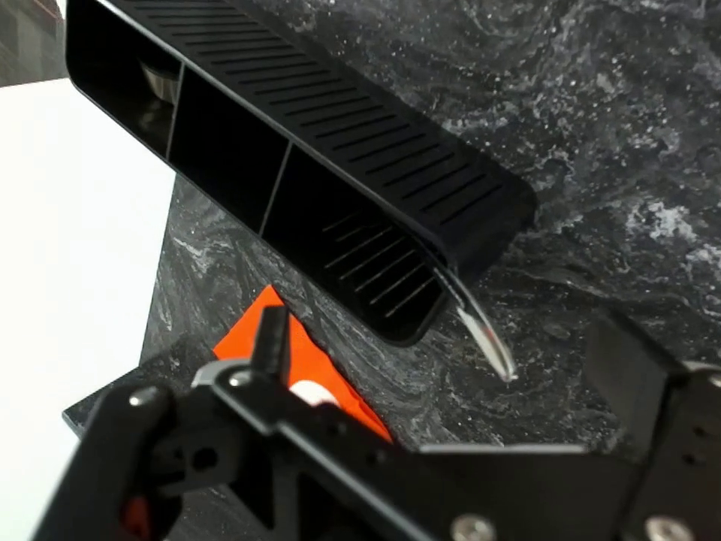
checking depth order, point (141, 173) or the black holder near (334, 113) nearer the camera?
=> black holder near (334, 113)
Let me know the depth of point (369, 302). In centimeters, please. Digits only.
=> 27.1
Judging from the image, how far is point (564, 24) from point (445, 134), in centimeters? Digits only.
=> 7.9
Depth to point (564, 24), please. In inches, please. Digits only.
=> 10.5
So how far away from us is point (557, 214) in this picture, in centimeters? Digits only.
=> 30.3
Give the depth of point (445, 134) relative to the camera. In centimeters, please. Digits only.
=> 31.4
